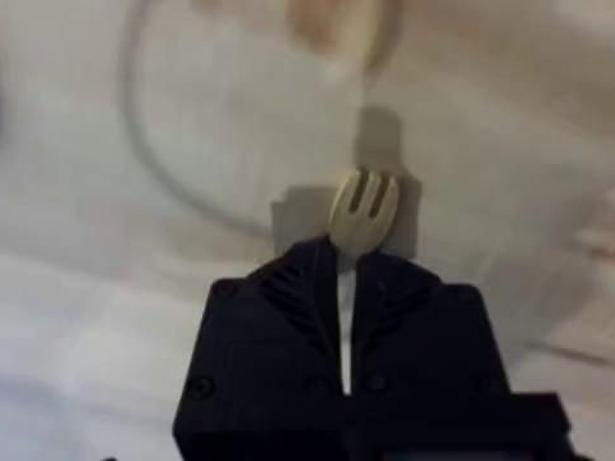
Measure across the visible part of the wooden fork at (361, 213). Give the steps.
Physical span ≈ 2.7 cm
Edges: (331, 205), (392, 222)
Span in the image = √((392 - 331)² + (222 - 205)²) = 63 px
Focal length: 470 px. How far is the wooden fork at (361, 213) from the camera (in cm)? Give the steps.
Depth = focal length · physical span / span in the image = 470 · 2.7 / 63 = 20.1 cm
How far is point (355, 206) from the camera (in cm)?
20.4
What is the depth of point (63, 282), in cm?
22.4
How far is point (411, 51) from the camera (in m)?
0.166
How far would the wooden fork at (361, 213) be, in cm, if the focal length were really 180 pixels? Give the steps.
Depth = focal length · physical span / span in the image = 180 · 2.7 / 63 = 7.7 cm
